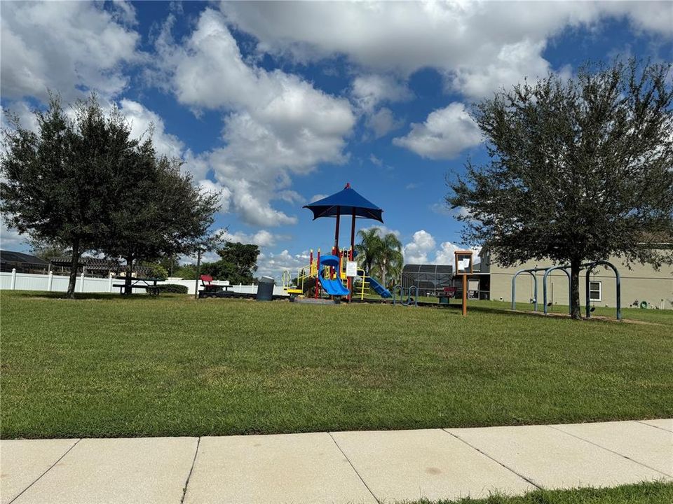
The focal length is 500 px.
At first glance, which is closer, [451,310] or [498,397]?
[498,397]

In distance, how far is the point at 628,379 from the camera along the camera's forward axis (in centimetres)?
796

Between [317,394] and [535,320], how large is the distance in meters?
12.4

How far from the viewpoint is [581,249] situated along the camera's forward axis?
1839 cm

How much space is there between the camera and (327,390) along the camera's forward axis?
647 cm

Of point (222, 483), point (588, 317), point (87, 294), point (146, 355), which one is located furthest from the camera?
point (87, 294)

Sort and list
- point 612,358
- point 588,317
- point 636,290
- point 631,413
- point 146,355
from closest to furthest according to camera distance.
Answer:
1. point 631,413
2. point 146,355
3. point 612,358
4. point 588,317
5. point 636,290

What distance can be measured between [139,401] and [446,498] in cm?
367

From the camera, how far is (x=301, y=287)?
91.5 feet

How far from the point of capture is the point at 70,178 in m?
20.9

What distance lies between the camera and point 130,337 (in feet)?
31.9

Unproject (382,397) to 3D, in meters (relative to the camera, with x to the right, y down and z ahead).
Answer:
(0.58, 1.84, 6.30)

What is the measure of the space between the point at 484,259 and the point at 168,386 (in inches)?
2035

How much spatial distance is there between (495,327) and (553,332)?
56.7 inches

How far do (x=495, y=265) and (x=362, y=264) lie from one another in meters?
13.7

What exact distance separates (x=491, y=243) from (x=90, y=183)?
16885 mm

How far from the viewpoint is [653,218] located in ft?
55.6

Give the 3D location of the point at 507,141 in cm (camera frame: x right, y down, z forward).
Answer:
(641, -416, 1875)

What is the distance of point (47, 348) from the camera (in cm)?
839

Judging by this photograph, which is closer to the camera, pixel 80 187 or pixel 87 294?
pixel 80 187

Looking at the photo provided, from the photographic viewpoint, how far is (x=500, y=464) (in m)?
4.39

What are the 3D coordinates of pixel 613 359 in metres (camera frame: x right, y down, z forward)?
(5.22, 2.03, 9.46)

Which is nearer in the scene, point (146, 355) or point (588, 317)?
point (146, 355)
